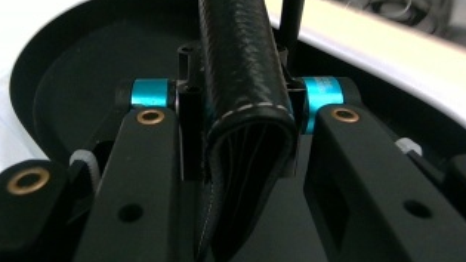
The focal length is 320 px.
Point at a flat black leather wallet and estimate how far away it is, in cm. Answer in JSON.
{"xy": [238, 56], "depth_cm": 8.4}
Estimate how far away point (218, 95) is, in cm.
7.9
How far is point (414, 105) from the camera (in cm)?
17.1
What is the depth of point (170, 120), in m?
0.08
